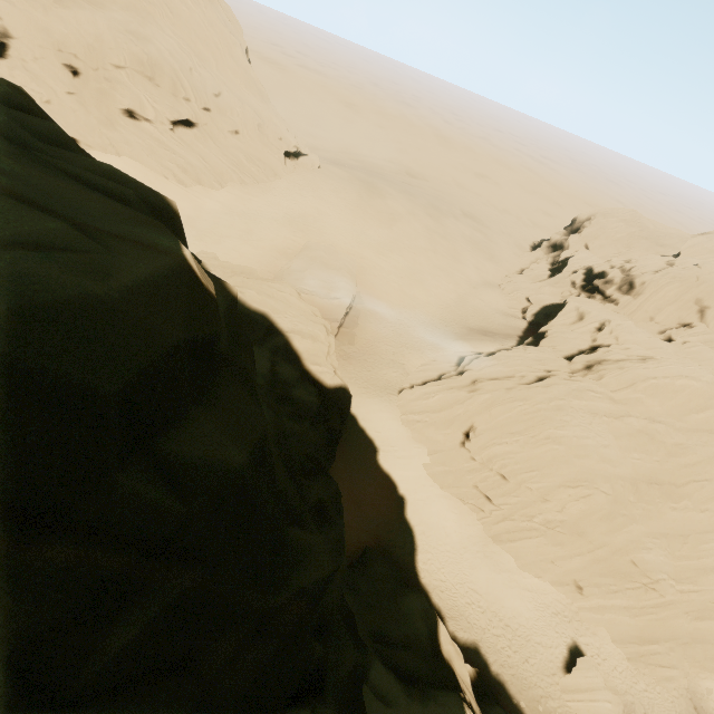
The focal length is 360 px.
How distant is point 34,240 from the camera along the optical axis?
276 cm

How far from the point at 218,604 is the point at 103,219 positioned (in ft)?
13.6

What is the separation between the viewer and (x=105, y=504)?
2.79 m

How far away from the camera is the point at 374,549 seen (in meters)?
26.2

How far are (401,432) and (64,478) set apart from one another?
31327 millimetres

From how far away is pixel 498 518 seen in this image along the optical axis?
2948 cm

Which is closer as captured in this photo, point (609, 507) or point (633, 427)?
point (609, 507)

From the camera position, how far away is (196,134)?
140 feet

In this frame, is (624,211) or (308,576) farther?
(624,211)

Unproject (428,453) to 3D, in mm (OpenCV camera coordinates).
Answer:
(6362, 8532, 31562)

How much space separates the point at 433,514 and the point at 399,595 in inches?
325

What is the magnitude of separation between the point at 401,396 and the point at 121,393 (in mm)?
32293

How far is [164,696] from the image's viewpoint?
10.9 ft

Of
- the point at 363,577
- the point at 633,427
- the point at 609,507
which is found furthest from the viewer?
the point at 633,427

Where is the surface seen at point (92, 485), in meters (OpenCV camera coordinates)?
(-2.01, 0.98, 2.71)

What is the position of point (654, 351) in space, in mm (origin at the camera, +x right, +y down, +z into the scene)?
(29044, -490, 34875)

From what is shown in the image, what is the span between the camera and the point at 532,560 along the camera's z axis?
95.3ft

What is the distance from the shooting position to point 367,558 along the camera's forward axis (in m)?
25.3

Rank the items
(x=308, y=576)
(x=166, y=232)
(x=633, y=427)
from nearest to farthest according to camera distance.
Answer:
(x=166, y=232) < (x=308, y=576) < (x=633, y=427)

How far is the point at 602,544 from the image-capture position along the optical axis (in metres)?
27.3

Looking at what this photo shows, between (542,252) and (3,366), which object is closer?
(3,366)

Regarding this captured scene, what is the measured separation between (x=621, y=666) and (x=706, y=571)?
959 cm

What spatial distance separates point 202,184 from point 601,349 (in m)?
47.4
